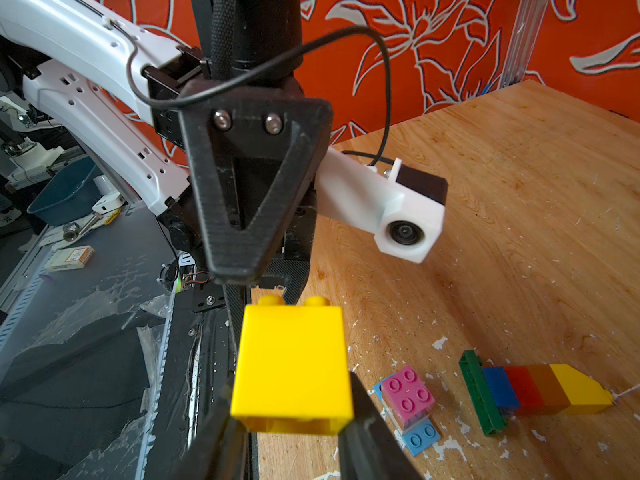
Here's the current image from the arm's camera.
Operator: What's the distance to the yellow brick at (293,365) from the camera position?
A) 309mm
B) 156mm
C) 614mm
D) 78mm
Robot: D) 78mm
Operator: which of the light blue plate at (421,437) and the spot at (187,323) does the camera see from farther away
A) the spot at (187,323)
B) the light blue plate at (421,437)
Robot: A) the spot at (187,323)
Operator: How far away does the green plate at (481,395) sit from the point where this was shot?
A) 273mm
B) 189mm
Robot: A) 273mm
